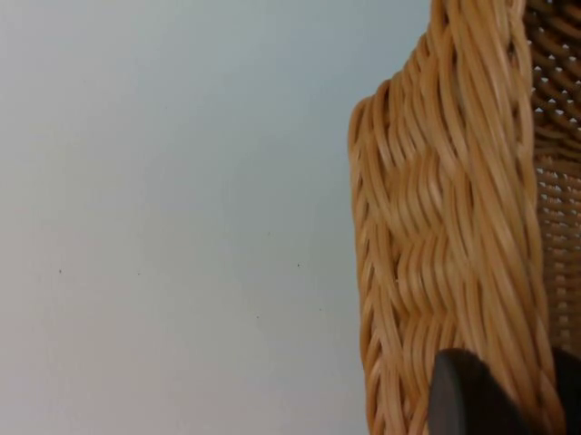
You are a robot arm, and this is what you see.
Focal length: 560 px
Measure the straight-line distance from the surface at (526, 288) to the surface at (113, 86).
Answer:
I'd say 0.257 m.
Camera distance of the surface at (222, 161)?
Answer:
It's roughly 0.323 m from the lens.
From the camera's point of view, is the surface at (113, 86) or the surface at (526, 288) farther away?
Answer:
The surface at (113, 86).
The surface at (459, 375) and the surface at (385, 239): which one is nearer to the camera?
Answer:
Pretty sure it's the surface at (459, 375).
